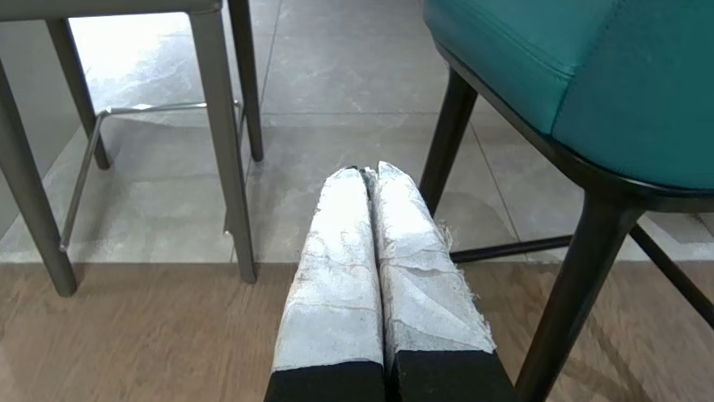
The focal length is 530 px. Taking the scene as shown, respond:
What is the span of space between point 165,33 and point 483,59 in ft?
5.980

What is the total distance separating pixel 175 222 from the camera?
1.165m

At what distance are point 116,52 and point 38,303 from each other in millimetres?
1213

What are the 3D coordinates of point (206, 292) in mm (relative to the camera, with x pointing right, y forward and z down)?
(-297, 1012, 180)

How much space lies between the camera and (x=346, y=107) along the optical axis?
160.9 cm

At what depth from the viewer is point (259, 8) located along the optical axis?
2.249 metres

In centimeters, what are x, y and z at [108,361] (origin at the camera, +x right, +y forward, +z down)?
(-43.6, 88.1, 28.1)

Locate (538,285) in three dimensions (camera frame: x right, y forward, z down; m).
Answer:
(0.358, 1.066, 0.169)

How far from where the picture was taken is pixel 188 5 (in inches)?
27.11

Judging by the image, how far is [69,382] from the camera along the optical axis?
845 mm

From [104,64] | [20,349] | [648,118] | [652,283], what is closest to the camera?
[648,118]

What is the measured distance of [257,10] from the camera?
223.2 centimetres

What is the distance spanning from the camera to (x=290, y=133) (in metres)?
1.476

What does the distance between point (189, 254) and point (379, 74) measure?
0.974 metres

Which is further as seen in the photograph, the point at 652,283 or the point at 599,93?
the point at 652,283

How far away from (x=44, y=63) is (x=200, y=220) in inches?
23.80

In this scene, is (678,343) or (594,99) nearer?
(594,99)

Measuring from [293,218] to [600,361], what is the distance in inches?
26.44

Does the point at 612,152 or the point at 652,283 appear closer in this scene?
the point at 612,152

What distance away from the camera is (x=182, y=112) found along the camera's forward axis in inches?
60.93

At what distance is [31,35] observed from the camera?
123.0 centimetres

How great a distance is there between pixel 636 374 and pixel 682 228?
0.446 metres

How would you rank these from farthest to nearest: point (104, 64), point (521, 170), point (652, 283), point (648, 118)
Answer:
point (104, 64) → point (521, 170) → point (652, 283) → point (648, 118)
